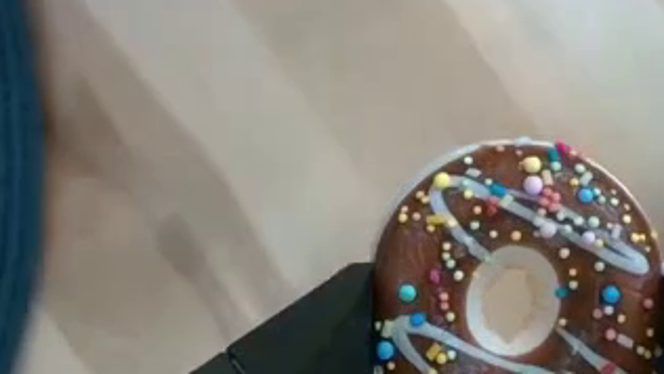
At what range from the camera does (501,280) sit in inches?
3.90

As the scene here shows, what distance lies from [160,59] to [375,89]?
0.057 meters

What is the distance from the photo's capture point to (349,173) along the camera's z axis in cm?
17.8

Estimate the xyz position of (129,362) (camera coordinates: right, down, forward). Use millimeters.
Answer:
(-51, 46, 190)

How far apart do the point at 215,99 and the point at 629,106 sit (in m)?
0.107

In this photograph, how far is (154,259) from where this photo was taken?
0.189m

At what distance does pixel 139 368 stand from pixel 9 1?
0.103 metres

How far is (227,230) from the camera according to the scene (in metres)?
0.185

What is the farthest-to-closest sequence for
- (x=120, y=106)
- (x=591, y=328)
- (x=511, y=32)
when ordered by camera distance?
(x=120, y=106) > (x=511, y=32) > (x=591, y=328)

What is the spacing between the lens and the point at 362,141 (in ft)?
0.581

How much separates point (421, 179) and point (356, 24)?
0.087 m

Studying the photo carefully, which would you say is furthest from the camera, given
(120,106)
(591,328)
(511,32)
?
(120,106)

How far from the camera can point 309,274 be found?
0.179m

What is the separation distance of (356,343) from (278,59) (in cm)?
10.9

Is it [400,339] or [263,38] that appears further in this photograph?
[263,38]

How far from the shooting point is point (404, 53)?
0.175 m

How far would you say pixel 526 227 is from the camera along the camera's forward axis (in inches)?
3.75

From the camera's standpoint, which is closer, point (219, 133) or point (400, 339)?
point (400, 339)

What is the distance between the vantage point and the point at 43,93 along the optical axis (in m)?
0.197

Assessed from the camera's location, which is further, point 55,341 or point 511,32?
point 55,341

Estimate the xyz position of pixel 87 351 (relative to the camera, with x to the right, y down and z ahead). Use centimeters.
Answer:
(-6.2, 4.3, 19.3)

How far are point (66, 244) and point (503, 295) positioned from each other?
0.134m

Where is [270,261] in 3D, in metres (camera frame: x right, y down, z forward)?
(-0.015, 0.019, 0.182)
